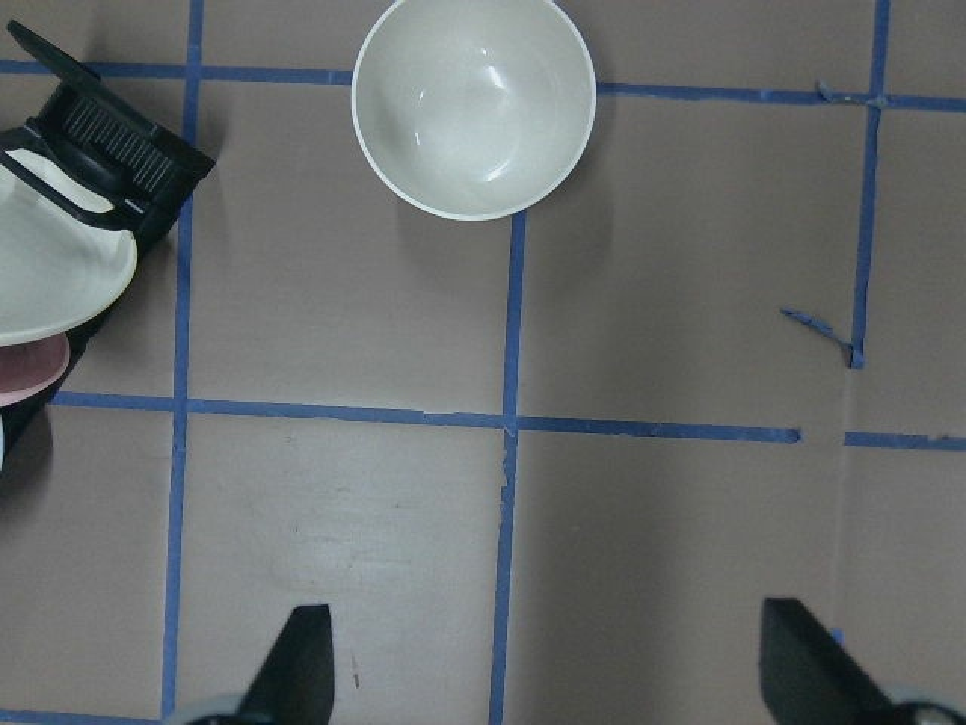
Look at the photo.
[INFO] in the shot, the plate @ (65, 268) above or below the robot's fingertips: above
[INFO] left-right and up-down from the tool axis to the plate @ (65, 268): left: 29 centimetres, then up: 9 centimetres
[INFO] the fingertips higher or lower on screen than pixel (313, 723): higher
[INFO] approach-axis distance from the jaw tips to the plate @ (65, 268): 31 centimetres
